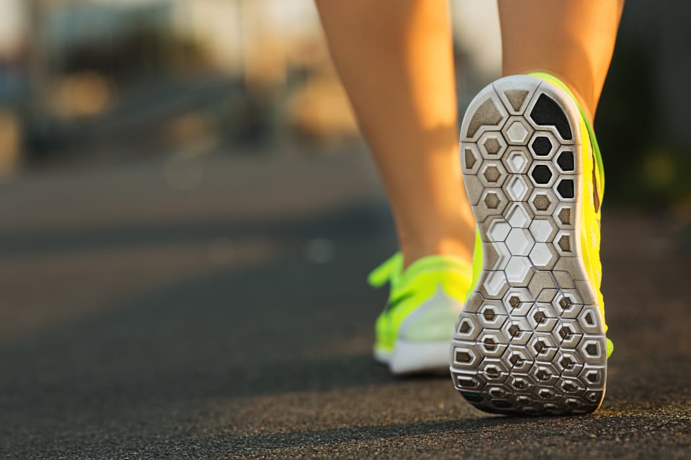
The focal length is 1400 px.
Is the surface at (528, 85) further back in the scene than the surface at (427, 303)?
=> no
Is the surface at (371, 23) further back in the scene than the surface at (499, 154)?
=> yes
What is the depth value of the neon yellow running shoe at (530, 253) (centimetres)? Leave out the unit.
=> 98.2
